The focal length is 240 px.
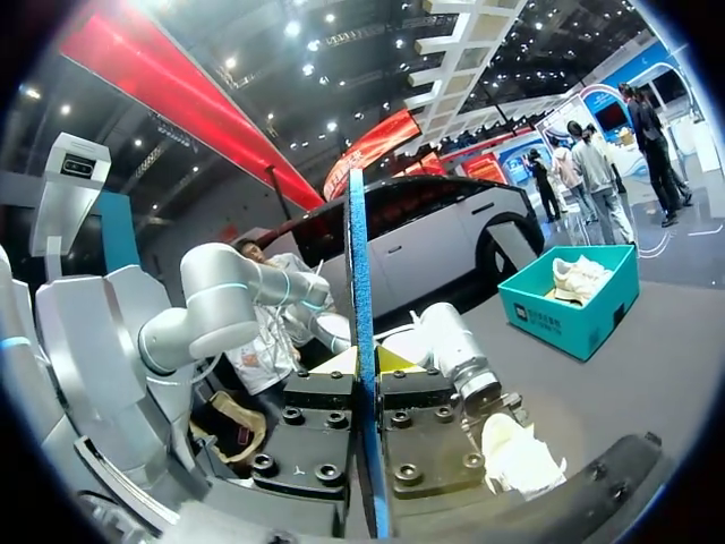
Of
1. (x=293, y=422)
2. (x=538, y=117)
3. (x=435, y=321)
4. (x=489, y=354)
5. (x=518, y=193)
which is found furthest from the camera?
(x=538, y=117)

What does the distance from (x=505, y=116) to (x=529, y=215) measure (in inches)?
230.67

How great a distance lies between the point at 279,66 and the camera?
3483 mm

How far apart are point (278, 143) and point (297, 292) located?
20.184ft

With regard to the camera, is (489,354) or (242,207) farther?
(242,207)

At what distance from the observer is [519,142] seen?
573.7 cm

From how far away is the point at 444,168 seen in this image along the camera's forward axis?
655.8 centimetres

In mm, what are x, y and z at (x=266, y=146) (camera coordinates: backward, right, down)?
(-5186, -2532, -2862)

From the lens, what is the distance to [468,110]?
609.5 cm

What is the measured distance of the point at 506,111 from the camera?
580.8 centimetres

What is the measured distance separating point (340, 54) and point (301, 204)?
4.087 meters

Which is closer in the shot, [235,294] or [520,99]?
[235,294]

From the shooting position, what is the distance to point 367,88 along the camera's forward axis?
4.913 metres

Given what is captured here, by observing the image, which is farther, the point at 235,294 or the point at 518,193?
the point at 518,193

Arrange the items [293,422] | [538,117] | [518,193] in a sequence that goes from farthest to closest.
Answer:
[538,117] > [518,193] > [293,422]

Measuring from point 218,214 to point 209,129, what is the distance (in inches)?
99.61

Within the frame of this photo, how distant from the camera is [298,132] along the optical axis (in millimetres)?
5414

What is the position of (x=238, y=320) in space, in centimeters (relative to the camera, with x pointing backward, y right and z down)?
(-34.3, -21.0, 9.7)

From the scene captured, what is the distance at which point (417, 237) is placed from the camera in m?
2.643

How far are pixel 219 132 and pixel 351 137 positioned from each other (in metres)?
3.701

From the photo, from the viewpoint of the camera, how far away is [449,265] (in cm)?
266.3

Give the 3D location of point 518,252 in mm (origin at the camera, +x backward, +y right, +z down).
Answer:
(-807, 588, -33)

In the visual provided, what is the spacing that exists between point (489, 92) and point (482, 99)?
0.399 meters
